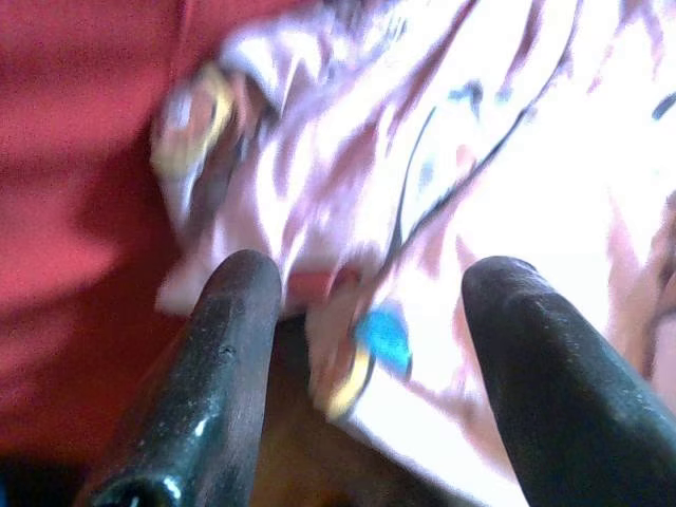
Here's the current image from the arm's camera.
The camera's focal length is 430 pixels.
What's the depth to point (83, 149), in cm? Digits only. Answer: 21.3
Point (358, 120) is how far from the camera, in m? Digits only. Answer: 0.283
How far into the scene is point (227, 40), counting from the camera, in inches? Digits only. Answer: 9.7
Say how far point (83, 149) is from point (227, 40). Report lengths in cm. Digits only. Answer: 10.0
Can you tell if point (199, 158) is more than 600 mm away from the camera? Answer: no
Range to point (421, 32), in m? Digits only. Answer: 0.307
